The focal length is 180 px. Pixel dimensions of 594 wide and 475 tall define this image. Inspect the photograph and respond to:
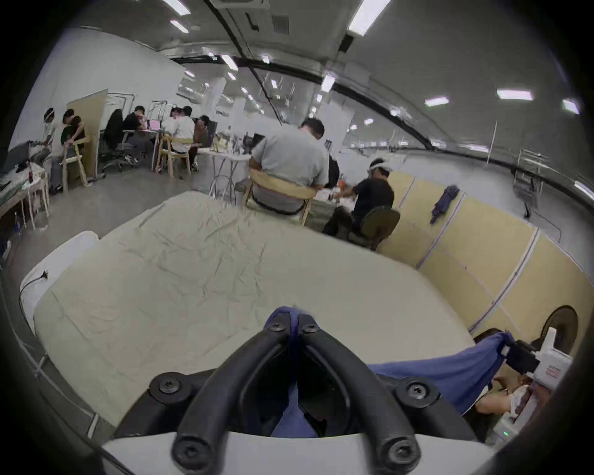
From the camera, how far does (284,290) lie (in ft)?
1.960

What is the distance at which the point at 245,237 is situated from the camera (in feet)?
2.616

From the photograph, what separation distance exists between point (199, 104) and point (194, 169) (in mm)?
4495

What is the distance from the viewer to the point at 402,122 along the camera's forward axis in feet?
15.714

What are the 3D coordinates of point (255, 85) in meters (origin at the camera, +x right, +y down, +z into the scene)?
(-1.641, -6.074, 5.116)

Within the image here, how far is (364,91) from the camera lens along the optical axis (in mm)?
4542

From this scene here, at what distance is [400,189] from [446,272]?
163.1cm

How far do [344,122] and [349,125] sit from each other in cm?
23.5

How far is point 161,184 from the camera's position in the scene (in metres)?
2.060

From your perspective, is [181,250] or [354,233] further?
[354,233]

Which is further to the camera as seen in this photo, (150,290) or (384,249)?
(384,249)

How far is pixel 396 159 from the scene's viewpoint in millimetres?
3006

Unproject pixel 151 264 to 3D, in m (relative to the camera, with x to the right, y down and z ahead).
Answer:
(-0.476, 0.084, 0.443)

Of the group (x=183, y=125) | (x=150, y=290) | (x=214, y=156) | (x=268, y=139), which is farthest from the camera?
(x=183, y=125)

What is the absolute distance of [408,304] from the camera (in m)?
0.781

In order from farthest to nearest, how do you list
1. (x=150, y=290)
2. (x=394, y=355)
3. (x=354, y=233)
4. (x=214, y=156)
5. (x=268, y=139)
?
1. (x=354, y=233)
2. (x=214, y=156)
3. (x=268, y=139)
4. (x=394, y=355)
5. (x=150, y=290)

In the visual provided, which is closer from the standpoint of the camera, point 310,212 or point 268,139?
point 268,139

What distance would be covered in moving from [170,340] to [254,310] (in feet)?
0.829

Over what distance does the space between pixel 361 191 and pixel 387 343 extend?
147.1 cm

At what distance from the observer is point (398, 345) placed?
1.678 ft

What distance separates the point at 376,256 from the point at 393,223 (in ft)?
2.039

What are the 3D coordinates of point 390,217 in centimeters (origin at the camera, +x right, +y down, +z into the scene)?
(90.7, -20.3, 154.3)

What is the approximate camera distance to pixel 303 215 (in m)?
1.457
